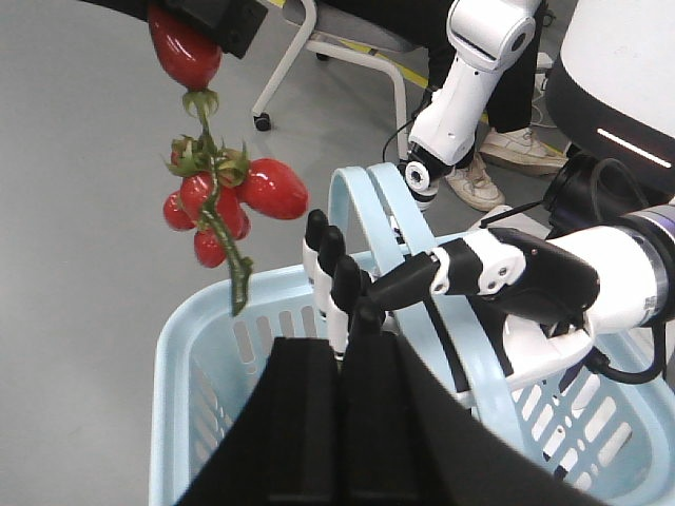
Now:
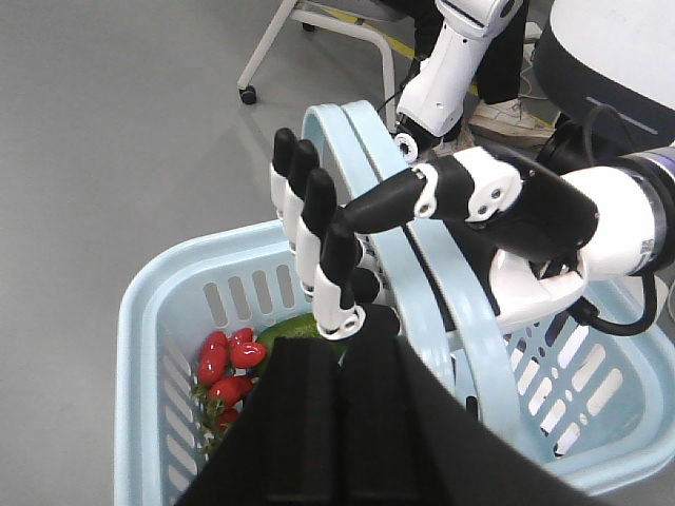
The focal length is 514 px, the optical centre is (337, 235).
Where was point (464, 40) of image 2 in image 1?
[476, 72]
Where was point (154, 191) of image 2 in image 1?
hidden
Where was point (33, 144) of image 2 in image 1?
[52, 171]
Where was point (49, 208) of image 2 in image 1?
[66, 233]
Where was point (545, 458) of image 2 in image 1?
hidden
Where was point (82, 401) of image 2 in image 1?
[95, 426]
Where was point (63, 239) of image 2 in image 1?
[80, 264]
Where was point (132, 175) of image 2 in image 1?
[148, 201]
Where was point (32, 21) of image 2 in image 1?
[54, 51]
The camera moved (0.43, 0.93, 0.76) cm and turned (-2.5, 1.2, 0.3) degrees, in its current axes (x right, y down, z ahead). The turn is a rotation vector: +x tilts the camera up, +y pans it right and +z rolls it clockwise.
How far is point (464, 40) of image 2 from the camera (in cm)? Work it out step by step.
Same point in image 1: (476, 72)
Lens distortion: small
With the camera's turn undone = (476, 72) rotated by (2.5, -1.2, -0.3) degrees = (466, 47)
Parallax in y = 47 − 40 = 7 px, too small to triangulate
Depth by eye ≈ 79.2 cm
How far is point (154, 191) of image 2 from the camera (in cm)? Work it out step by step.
Same point in image 1: hidden, so can't triangulate
Depth by eye ≈ 141.6 cm
